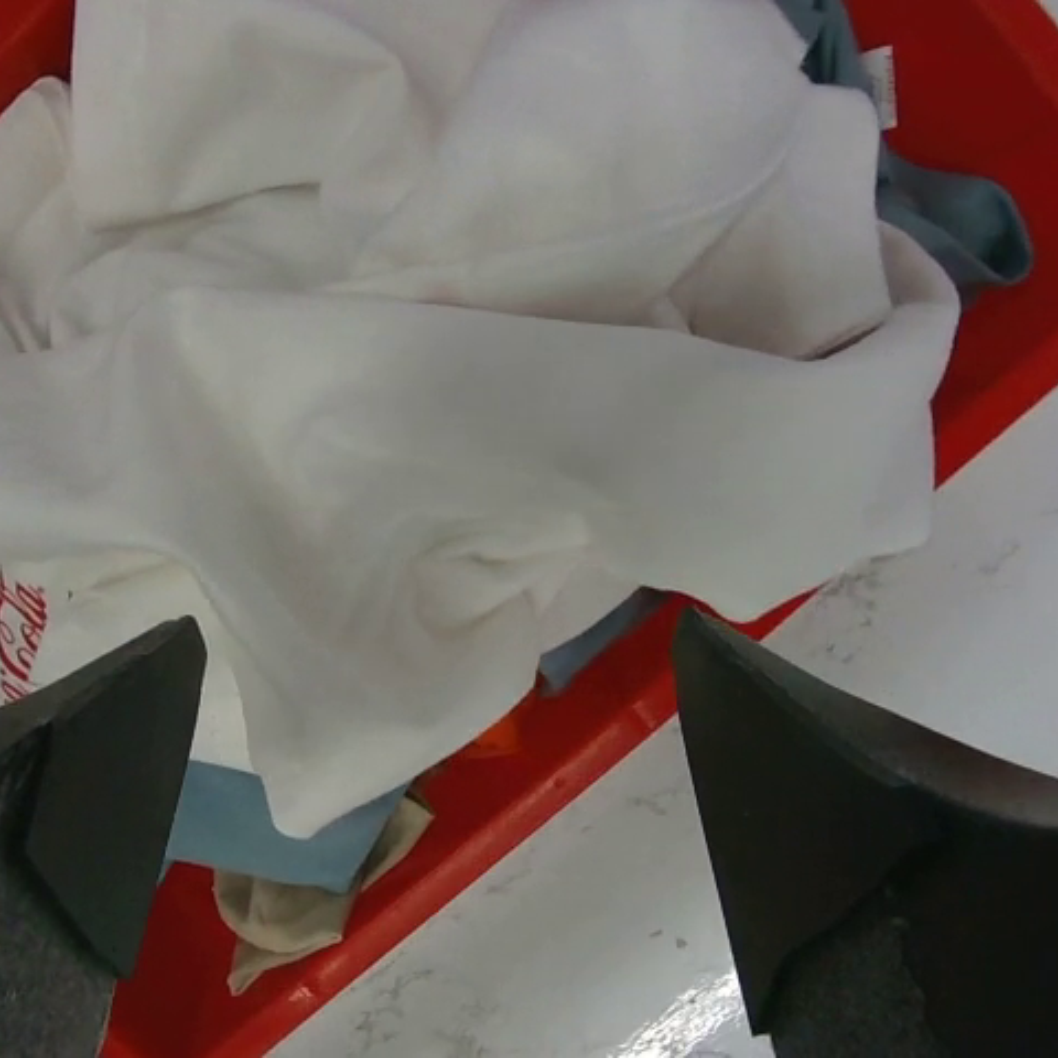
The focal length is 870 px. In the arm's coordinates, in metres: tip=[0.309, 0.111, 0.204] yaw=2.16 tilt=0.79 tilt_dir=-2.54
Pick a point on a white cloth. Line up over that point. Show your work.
White cloth: pixel (378, 380)
Spot straight below the gripper: (438, 590)
Offset right in the picture ≈ -0.012 m
Offset up in the picture ≈ 0.048 m
Picture right, in the arm's axes = (cos(yaw), sin(yaw)) = (cos(2.16), sin(2.16)) = (-0.556, 0.831)
Picture up, in the arm's axes = (-sin(yaw), cos(yaw)) = (-0.831, -0.556)
Move = offset right * picture right + offset up * picture up = -0.012 * (-0.556, 0.831) + 0.048 * (-0.831, -0.556) = (-0.033, -0.037) m
Target = tip + move = (0.309, 0.111) + (-0.033, -0.037) = (0.276, 0.074) m
Length of the move = sqrt((-0.033)^2 + (-0.037)^2) = 0.050 m
Lined up before the move (within 0.02 m)? 0.050 >= 0.02, so no
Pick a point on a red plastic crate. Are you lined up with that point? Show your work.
Red plastic crate: pixel (1006, 104)
Spot straight below the gripper: (438, 590)
Offset right in the picture ≈ 0.171 m
Offset up in the picture ≈ 0.137 m
Picture right, in the arm's axes = (cos(yaw), sin(yaw)) = (cos(2.16), sin(2.16)) = (-0.556, 0.831)
Picture up, in the arm's axes = (-sin(yaw), cos(yaw)) = (-0.831, -0.556)
Move = offset right * picture right + offset up * picture up = 0.171 * (-0.556, 0.831) + 0.137 * (-0.831, -0.556) = (-0.209, 0.066) m
Target = tip + move = (0.309, 0.111) + (-0.209, 0.066) = (0.100, 0.177) m
Length of the move = sqrt((-0.209)^2 + 0.066^2) = 0.219 m
Lined up (within 0.02 m)? 0.219 >= 0.02, so no
